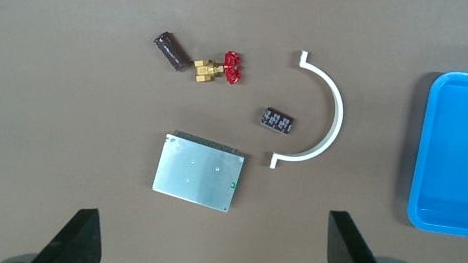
Question: Suppose this picture is shown in a mirrored, selfie-style preview. Does the longer capacitor at (x=170, y=51) appear on the right or left side of the short capacitor at (x=277, y=120)?
[1] left
[2] right
Answer: 2

Question: After the short capacitor at (x=277, y=120) and the longer capacitor at (x=170, y=51) trade places, the short capacitor at (x=277, y=120) ends up on which side of where it started in the image, left or right?
[1] right
[2] left
Answer: 2

